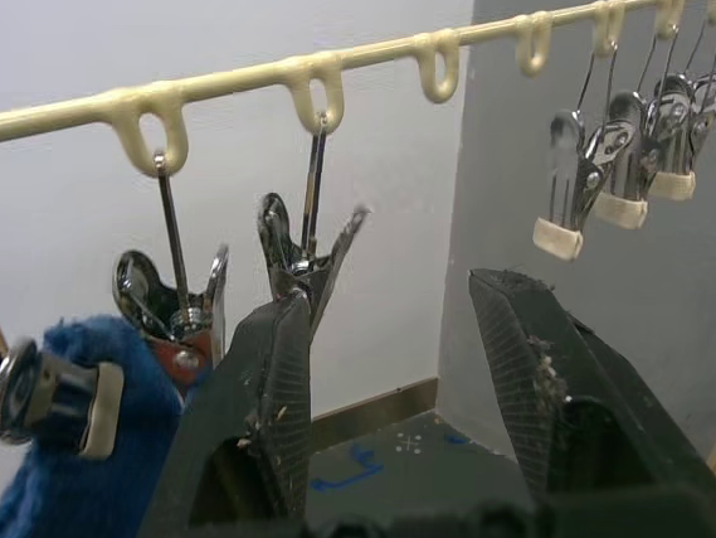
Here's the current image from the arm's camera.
What distance separates the spot at pixel (298,320) from the camera?
A: 16 cm
B: 10 cm
=> B
Let me check the distance from the spot at pixel (73,120) to the spot at pixel (524,383).
A: 7 cm
B: 10 cm
C: 15 cm
D: 5 cm
=> B
I want to know how far the spot at pixel (199,442) is from the camera.
A: 10 cm
B: 17 cm
C: 6 cm
D: 4 cm
=> C
Is it more than 14 cm from the camera to the spot at pixel (73,120)?
A: No
B: Yes
=> A
Work out whether the spot at pixel (603,160) or the spot at pixel (235,476) is the more distant one.
A: the spot at pixel (603,160)
B: the spot at pixel (235,476)
=> A
